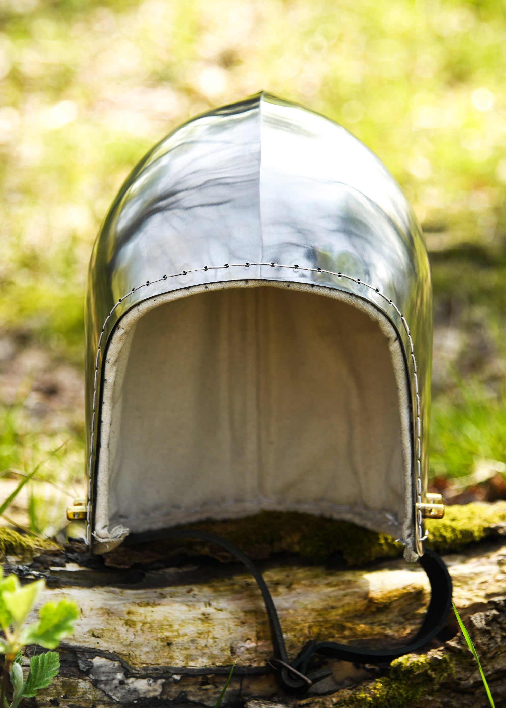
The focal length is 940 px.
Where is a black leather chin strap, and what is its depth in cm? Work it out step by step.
Pixel: (335, 650)
Opposite edges: (165, 537), (439, 631)
Span in pixels = √((439 − 165)² + (631 − 537)²) = 290 px
Actual span ≈ 17.2 cm
Depth = focal length × actual span ÷ span in pixels = 940 × 17.2 ÷ 290 = 55.8 cm
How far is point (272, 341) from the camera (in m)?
0.693
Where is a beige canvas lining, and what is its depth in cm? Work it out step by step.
Pixel: (252, 411)
Opposite edges: (102, 419), (408, 402)
Span in pixels = √((408 − 102)² + (419 − 402)²) = 306 px
Actual span ≈ 21.8 cm
Depth = focal length × actual span ÷ span in pixels = 940 × 21.8 ÷ 306 = 67.0 cm
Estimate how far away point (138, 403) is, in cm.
64.3
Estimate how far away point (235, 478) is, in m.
0.692
